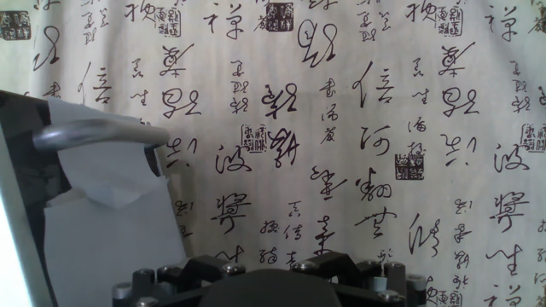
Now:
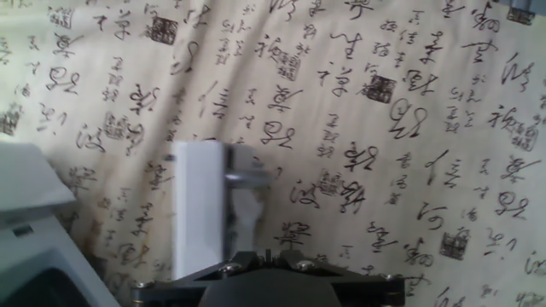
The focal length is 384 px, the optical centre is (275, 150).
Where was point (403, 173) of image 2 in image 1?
[331, 103]
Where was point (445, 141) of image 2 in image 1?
[366, 52]
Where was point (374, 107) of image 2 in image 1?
[278, 39]
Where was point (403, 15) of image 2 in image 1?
out of view
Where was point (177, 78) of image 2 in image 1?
[43, 73]
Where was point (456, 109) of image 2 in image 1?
[368, 14]
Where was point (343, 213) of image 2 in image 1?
[279, 168]
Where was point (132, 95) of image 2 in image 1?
hidden
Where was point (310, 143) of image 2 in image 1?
[220, 101]
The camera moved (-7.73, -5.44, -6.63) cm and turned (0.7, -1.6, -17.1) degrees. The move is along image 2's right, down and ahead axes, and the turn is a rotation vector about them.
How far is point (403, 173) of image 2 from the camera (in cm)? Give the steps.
In image 1: (331, 103)
Lens distortion: small
Corrected for the turn = (331, 103) rotated by (-0.7, 1.6, 17.1) degrees = (352, 128)
Shift in x = 352 − 403 = -51 px
Pixels from centre = 352 − 275 = 77 px
Depth = (focal length × move right − pixels from centre × move ahead) / shift = (384 × (-7.73) − 77 × (-6.63)) / (-51) = (-2968.32 − (-510.51)) / (-51) = -2457.81 / (-51) = 48.2 cm
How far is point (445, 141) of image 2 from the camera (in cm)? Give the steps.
In image 1: (366, 52)
Lens distortion: small
Corrected for the turn = (366, 52) rotated by (-0.7, 1.6, 17.1) degrees = (401, 89)
Shift in y = 89 − 141 = -52 px
Pixels from centre = 89 − 150 = -61 px
Depth = (focal length × move down − pixels from centre × move ahead) / shift = (384 × (-5.44) − (-61) × (-6.63)) / (-52) = (-2088.96 − 404.43) / (-52) = -2493.39 / (-52) = 47.9 cm
